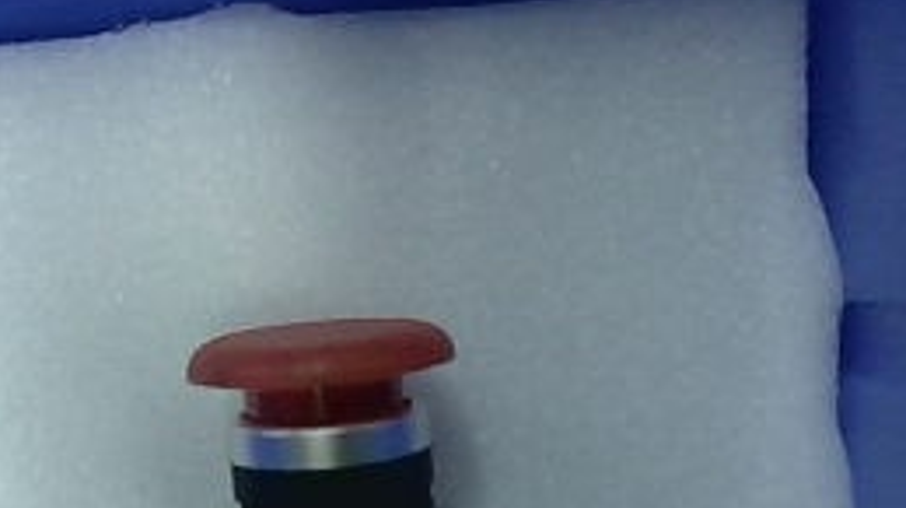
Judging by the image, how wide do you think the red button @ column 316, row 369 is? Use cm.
about 1.4cm
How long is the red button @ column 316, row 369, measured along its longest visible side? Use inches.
about 1.4in
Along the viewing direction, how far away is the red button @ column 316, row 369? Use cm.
about 22.0cm
